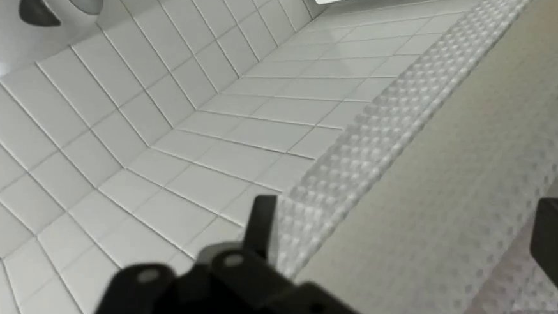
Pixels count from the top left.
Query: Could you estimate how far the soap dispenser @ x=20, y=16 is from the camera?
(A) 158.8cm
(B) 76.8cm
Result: B
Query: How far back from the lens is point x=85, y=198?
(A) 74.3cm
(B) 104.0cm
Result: B
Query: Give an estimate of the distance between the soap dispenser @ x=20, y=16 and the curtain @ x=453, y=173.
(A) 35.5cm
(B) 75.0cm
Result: B
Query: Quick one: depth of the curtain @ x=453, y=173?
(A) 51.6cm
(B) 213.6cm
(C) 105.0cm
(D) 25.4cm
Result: D
